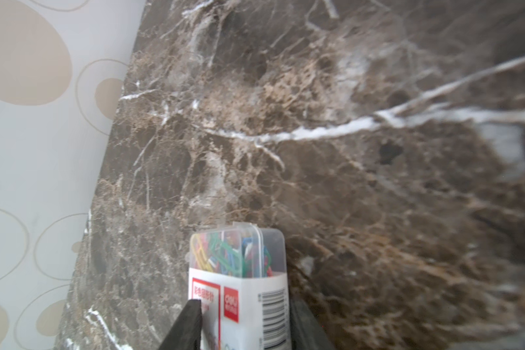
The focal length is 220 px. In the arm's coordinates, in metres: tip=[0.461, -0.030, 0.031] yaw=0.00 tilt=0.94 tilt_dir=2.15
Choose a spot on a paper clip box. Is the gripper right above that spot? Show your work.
Paper clip box: at (238, 264)
Where the gripper would land: (243, 311)
Gap right in the image ≈ 0.008 m (measured in the arm's xy plane; from this camera angle, the point appears left of the landing spot)
Gap up in the image ≈ 0.019 m
Image right, in the arm's axes = (cos(yaw), sin(yaw)) = (cos(0.00), sin(0.00)) = (1.000, 0.000)
Image up, in the arm's axes = (-sin(yaw), cos(yaw)) = (0.000, 1.000)
Move = gap right · image right + gap up · image up = 0.008 · (1.000, 0.000) + 0.019 · (0.000, 1.000) = (0.008, 0.019) m
Goal = tip + move = (0.461, -0.030) + (0.008, 0.019) = (0.469, -0.011) m
Distance to move = √(0.008² + 0.019²) = 0.021 m
Lined up (within 0.02 m)? 0.021 ≥ 0.02, so no
